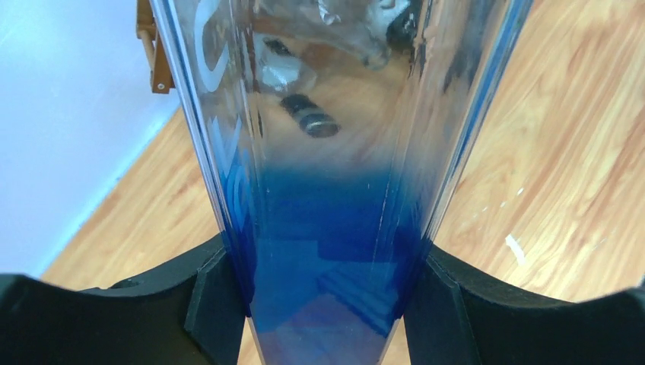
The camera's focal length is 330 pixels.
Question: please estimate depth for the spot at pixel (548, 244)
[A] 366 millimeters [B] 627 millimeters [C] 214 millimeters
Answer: [A] 366 millimeters

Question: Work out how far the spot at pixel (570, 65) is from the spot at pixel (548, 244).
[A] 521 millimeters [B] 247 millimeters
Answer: [B] 247 millimeters

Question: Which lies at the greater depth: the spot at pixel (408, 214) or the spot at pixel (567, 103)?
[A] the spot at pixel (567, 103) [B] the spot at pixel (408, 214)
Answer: [A] the spot at pixel (567, 103)

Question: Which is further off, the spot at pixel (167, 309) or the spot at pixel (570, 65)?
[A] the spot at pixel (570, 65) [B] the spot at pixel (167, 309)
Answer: [A] the spot at pixel (570, 65)

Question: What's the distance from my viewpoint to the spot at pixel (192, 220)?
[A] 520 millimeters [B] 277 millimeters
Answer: [A] 520 millimeters

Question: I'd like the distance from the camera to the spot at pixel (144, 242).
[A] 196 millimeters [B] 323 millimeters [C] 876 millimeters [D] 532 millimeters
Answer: [D] 532 millimeters

